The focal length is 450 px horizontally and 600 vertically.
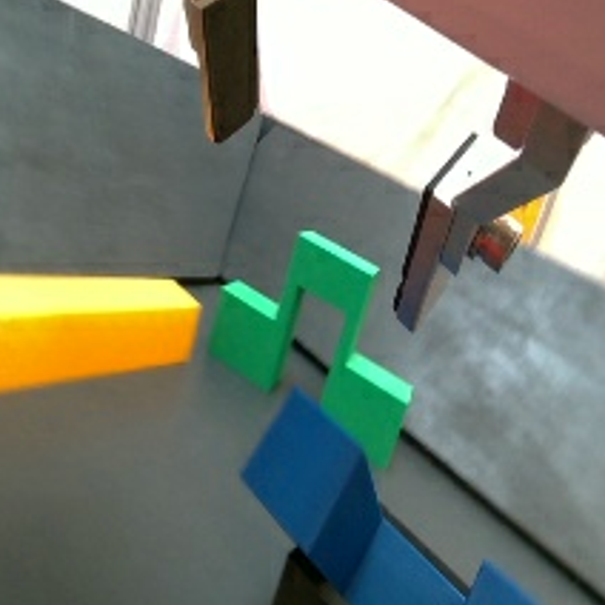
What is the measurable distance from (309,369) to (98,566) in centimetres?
25.4

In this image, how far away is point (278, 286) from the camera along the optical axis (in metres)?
0.480

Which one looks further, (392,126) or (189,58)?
(189,58)

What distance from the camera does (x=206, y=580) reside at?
20.4 cm

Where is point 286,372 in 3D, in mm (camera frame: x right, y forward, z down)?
(-14, 399, 47)

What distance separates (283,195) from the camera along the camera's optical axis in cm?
54.2

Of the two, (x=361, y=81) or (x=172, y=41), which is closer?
(x=361, y=81)

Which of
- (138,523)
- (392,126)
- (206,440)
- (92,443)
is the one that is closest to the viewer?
(138,523)

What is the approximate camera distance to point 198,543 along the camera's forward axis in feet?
0.714

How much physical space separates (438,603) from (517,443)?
0.217 meters

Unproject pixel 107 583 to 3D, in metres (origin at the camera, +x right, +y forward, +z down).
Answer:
(-0.081, 0.183, 0.088)

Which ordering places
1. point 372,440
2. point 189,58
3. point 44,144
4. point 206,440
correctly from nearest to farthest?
point 206,440 → point 372,440 → point 44,144 → point 189,58

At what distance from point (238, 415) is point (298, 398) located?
0.565 ft

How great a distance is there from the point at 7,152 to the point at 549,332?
46.0cm

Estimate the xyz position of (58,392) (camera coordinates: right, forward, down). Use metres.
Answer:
(-0.146, 0.261, 0.040)

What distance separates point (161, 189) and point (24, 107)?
13.4 cm

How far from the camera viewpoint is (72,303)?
0.265 m

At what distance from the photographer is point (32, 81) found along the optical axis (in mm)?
360

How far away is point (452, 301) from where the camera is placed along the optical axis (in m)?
0.428

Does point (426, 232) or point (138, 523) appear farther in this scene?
point (138, 523)

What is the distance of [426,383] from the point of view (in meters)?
0.396

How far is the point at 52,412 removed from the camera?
0.246 m

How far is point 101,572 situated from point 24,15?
0.357 meters
